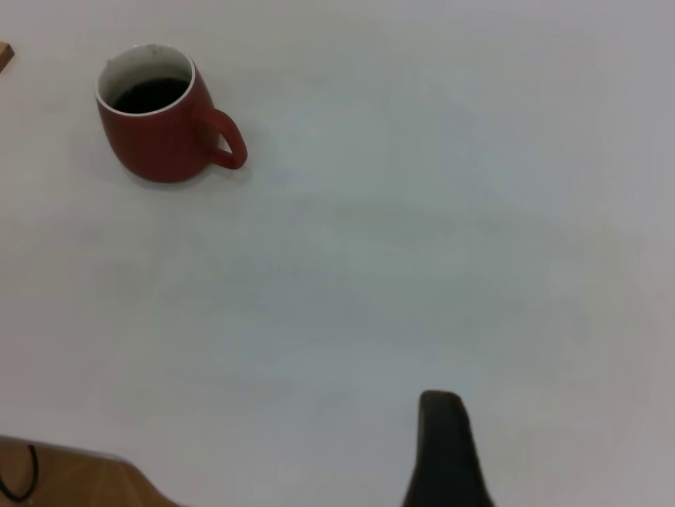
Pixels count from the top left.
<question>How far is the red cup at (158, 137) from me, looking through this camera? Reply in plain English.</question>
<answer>Approximately 517 millimeters.</answer>
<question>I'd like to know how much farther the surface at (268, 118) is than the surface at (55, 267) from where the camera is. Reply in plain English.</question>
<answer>It's 82 millimeters farther away.</answer>
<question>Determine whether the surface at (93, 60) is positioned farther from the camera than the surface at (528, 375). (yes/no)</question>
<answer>Yes.</answer>
